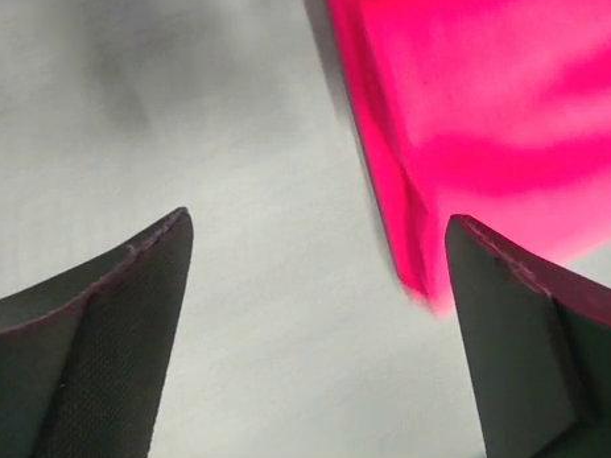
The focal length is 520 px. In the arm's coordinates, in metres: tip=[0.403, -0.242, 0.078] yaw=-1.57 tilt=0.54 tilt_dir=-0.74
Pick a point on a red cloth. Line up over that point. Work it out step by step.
Red cloth: pixel (540, 24)
Where the gripper would land: (269, 143)
Gap right in the image ≈ 0.098 m
Gap up in the image ≈ 0.041 m
Image right, in the arm's axes = (cos(yaw), sin(yaw)) = (cos(-1.57), sin(-1.57)) = (0.001, -1.000)
Image up, in the arm's axes = (-sin(yaw), cos(yaw)) = (1.000, 0.001)
Move = gap right × image right + gap up × image up = 0.098 × (0.001, -1.000) + 0.041 × (1.000, 0.001) = (0.041, -0.098) m
Goal = tip + move = (0.403, -0.242) + (0.041, -0.098) = (0.444, -0.340) m
Length of the move = √(0.041² + (-0.098)²) = 0.106 m
Lined up before moving (within 0.02 m)? 0.106 ≥ 0.02, so no
